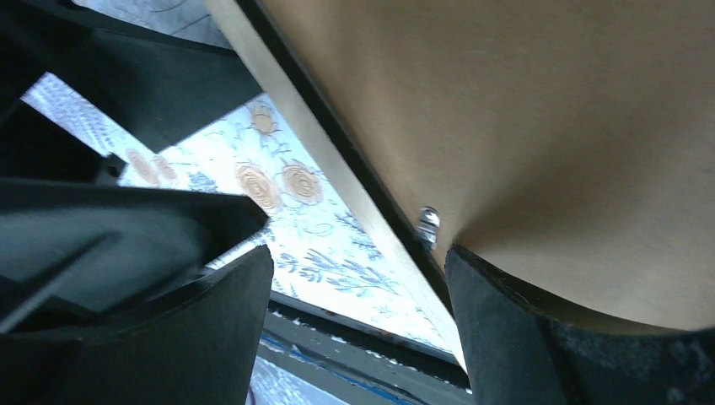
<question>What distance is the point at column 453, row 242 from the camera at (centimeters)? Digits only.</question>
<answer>14.9</answer>
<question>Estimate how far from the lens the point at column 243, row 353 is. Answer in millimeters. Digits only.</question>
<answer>111</answer>
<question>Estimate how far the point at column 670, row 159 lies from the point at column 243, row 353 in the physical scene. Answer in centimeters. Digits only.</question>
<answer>12.9</answer>
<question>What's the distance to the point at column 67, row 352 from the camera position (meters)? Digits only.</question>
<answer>0.047</answer>
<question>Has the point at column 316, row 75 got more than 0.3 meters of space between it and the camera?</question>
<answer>nope</answer>
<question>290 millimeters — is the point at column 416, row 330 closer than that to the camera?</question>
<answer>yep</answer>
